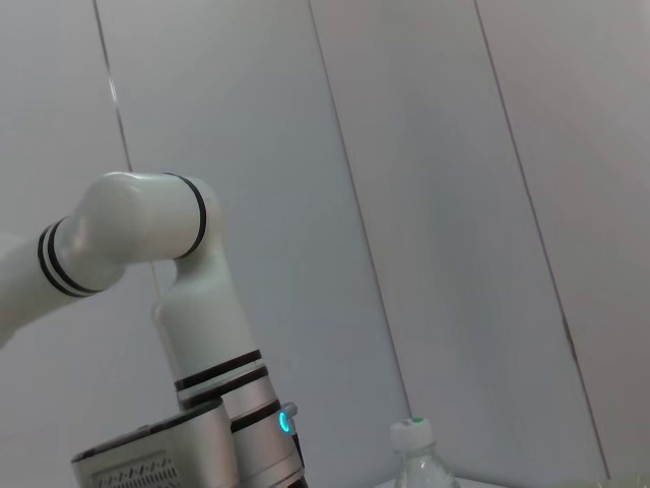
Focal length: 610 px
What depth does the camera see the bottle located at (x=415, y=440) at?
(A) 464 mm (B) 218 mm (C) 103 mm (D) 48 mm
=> A
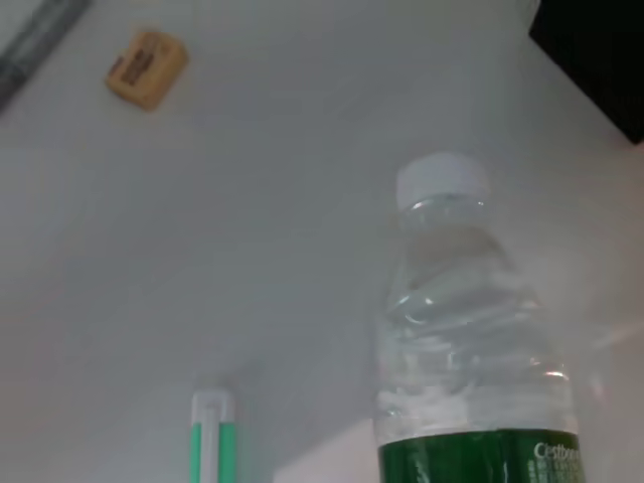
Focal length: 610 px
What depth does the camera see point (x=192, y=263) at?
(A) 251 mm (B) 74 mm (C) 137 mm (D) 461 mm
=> A
